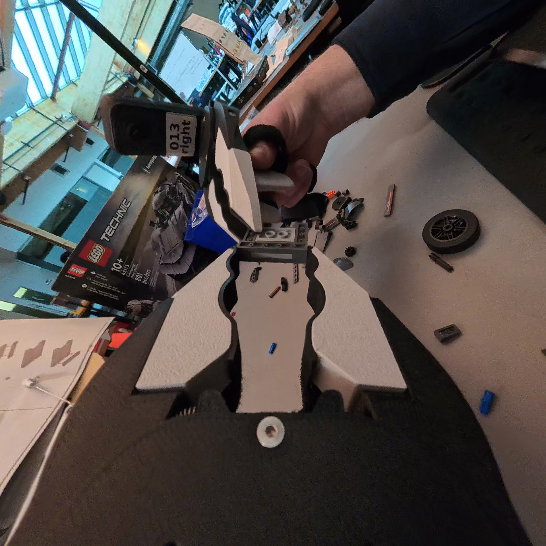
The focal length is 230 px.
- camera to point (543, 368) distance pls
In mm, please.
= 150
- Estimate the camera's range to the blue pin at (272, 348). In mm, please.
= 323
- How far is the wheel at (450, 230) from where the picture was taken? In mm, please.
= 214
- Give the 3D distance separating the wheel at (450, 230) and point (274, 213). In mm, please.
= 165
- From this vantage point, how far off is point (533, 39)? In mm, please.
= 159
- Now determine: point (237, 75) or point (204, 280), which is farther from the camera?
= point (237, 75)
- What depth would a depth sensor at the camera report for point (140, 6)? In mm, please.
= 4541
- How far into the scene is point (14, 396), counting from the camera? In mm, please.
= 286
